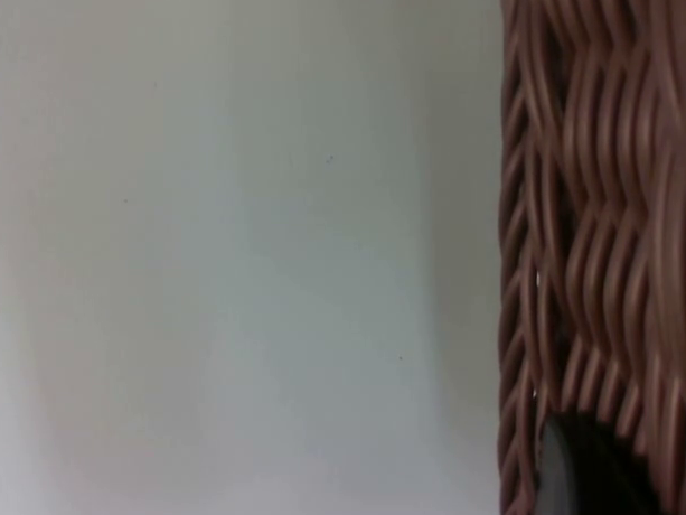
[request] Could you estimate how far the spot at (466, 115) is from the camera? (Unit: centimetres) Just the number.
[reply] 30.4
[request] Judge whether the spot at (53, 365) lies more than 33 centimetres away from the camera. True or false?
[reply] False.
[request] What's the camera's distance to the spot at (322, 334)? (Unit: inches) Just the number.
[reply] 11.1
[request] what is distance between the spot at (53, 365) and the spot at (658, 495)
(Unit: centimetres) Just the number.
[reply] 20.0
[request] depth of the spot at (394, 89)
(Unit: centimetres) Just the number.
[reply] 28.7
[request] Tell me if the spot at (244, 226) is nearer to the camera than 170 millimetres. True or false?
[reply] False.
